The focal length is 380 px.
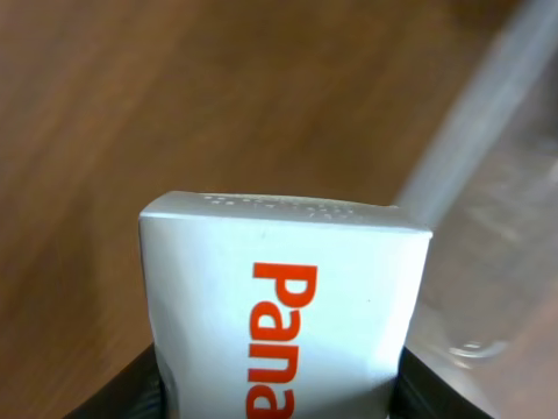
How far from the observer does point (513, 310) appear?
245 mm

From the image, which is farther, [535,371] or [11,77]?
[11,77]

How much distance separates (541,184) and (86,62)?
316 mm

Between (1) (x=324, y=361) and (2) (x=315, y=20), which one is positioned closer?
(1) (x=324, y=361)

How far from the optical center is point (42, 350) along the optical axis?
298 mm

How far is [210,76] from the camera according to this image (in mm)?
256

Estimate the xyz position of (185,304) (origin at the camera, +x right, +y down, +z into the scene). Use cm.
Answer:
(-1.7, 1.8, 7.0)

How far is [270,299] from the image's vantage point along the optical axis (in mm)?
69

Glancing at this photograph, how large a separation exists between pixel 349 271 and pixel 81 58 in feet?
0.911

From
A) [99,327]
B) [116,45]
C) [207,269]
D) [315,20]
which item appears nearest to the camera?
[207,269]

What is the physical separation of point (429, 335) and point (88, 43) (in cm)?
31.2

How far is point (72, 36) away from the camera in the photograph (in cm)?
26.6

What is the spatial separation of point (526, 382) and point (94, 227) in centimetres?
32.1

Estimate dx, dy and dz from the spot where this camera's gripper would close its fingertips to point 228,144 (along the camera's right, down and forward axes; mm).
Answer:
(-34, -78, 164)

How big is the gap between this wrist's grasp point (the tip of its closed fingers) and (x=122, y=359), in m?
0.242

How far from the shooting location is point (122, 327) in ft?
0.938

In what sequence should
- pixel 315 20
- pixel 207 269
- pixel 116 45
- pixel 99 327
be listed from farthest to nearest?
pixel 99 327, pixel 116 45, pixel 315 20, pixel 207 269

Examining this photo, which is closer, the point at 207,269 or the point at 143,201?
the point at 207,269

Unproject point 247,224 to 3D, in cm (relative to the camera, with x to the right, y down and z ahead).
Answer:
(-0.6, 0.3, 6.6)

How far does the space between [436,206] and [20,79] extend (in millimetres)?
309

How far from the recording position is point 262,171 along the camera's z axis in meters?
0.258

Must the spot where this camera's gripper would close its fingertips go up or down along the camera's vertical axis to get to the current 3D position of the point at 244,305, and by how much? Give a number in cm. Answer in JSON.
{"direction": "up", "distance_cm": 1.7}

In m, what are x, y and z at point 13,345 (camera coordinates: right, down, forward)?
(-0.215, 0.109, 0.301)

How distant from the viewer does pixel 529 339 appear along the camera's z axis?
0.805 feet

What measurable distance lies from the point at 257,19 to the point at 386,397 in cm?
24.1

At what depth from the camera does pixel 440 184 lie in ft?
0.797

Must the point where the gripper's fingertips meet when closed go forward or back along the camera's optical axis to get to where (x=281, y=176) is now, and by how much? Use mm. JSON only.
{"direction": "forward", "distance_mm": 161}
